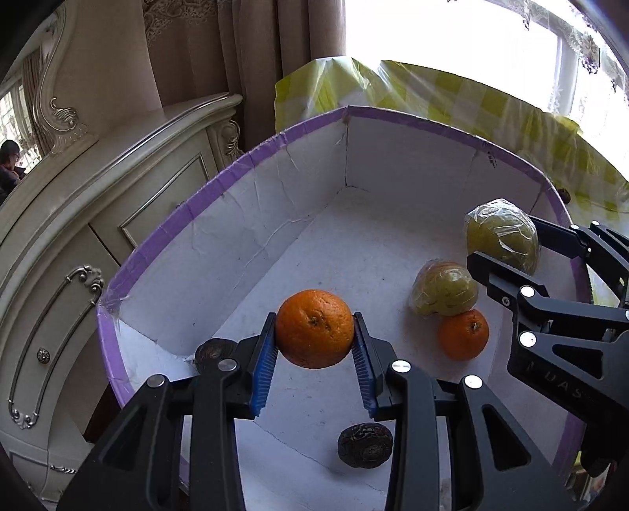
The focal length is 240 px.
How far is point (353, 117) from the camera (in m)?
0.239
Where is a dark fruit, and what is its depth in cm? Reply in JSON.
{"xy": [217, 348], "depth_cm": 17.0}
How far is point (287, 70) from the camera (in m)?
0.361
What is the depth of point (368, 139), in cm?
25.4
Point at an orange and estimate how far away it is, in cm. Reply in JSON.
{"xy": [315, 322], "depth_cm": 9.6}
